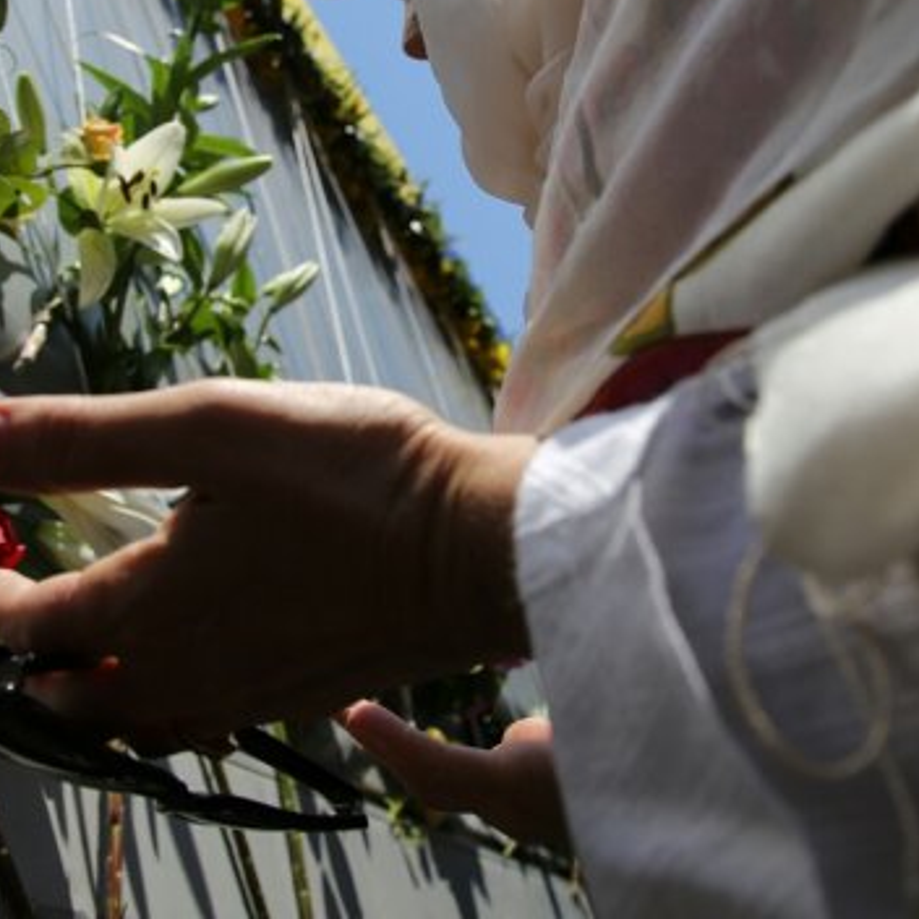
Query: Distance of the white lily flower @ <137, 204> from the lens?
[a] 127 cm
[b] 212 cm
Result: [a] 127 cm
